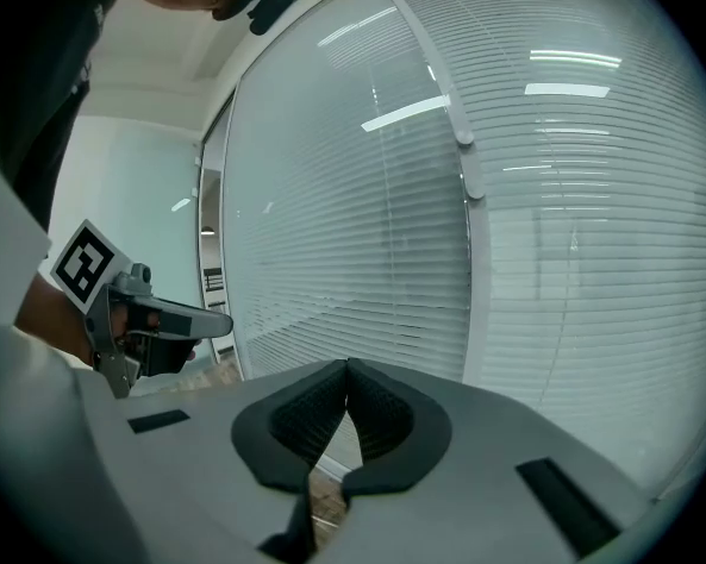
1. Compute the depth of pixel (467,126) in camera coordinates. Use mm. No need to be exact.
236 mm
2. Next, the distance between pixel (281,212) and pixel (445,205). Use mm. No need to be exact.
497 mm
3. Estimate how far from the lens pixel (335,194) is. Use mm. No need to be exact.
428 mm
